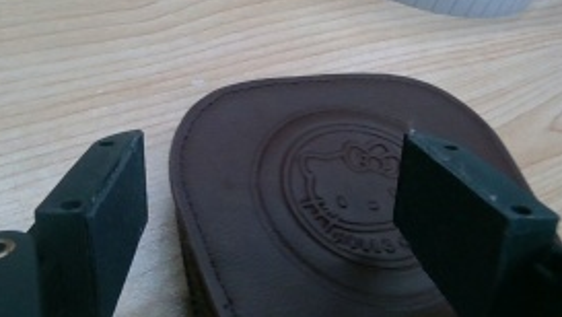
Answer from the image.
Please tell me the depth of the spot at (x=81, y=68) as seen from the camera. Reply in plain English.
It's roughly 16.4 cm from the lens.
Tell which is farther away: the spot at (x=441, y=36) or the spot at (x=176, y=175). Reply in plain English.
The spot at (x=441, y=36), by depth.
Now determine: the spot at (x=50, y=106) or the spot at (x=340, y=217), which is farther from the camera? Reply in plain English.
That would be the spot at (x=50, y=106).
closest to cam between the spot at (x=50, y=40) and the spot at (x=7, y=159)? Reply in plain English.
It looks like the spot at (x=7, y=159) is nearer.
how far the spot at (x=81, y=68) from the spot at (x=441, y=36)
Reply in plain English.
My estimate is 18.2 cm.
